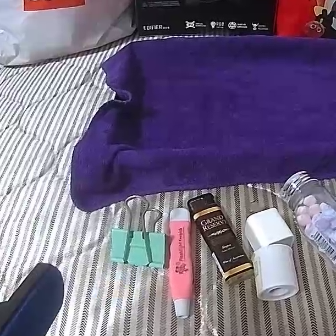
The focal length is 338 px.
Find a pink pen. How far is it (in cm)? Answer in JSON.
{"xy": [181, 261], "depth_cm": 23.4}
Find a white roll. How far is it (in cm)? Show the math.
Pixel: (275, 272)
Edges: (255, 275), (295, 269)
Size in pixels = √((295 − 255)² + (275 − 269)²) = 40 px
Physical size ≈ 2.7 cm
Depth = focal length × physical size / size in pixels = 338 × 2.7 / 40 = 22.8 cm
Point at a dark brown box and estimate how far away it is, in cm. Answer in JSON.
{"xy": [220, 236], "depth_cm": 25.0}
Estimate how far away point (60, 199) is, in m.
0.284
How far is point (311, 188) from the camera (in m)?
0.252
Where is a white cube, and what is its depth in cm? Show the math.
Pixel: (266, 228)
Edges: (245, 233), (286, 225)
Size in pixels = √((286 − 245)² + (233 − 225)²) = 42 px
Physical size ≈ 3.0 cm
Depth = focal length × physical size / size in pixels = 338 × 3.0 / 42 = 24.1 cm
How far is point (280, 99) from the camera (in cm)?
37.2
